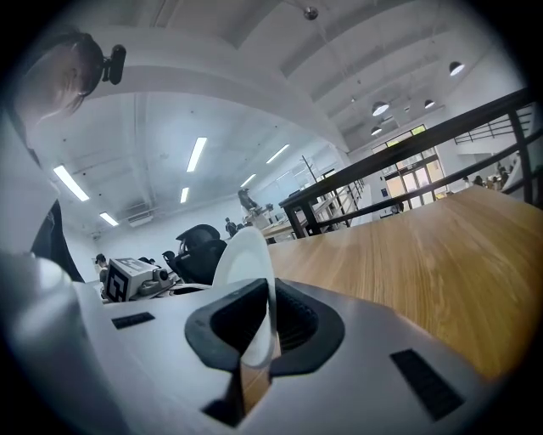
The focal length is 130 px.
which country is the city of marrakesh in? marrakesh is in morocco.
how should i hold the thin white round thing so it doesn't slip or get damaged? grip it gently but firmly by its edge and keep it steady as you move it.
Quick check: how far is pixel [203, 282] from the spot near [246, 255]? 829 mm
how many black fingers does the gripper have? it has two black fingers.
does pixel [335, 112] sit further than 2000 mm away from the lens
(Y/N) Y
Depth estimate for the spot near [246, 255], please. 157 mm
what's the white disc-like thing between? the gripper's black fingers
